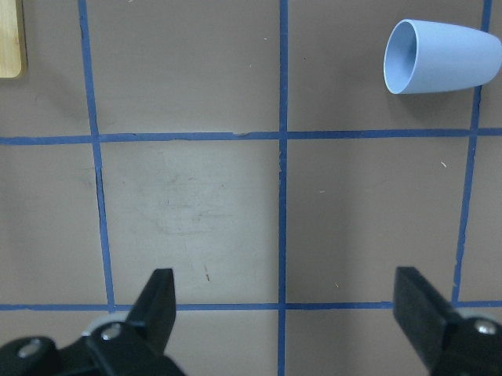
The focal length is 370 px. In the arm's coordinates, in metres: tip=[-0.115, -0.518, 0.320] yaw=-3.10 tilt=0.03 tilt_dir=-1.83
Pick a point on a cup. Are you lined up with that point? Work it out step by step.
Cup: at (431, 56)
Where the gripper would land: (270, 172)
Gap right in the picture ≈ 0.166 m
Gap up in the picture ≈ 0.127 m
Picture right, in the arm's axes = (cos(yaw), sin(yaw)) = (cos(-3.10), sin(-3.10)) = (-0.999, -0.042)
Picture up, in the arm's axes = (-sin(yaw), cos(yaw)) = (0.042, -0.999)
Move = gap right × picture right + gap up × picture up = 0.166 × (-0.999, -0.042) + 0.127 × (0.042, -0.999) = (-0.161, -0.134) m
Goal = tip + move = (-0.115, -0.518) + (-0.161, -0.134) = (-0.276, -0.652) m
Length of the move = √((-0.161)² + (-0.134)²) = 0.209 m
Lined up (within 0.02 m)? 0.209 ≥ 0.02, so no
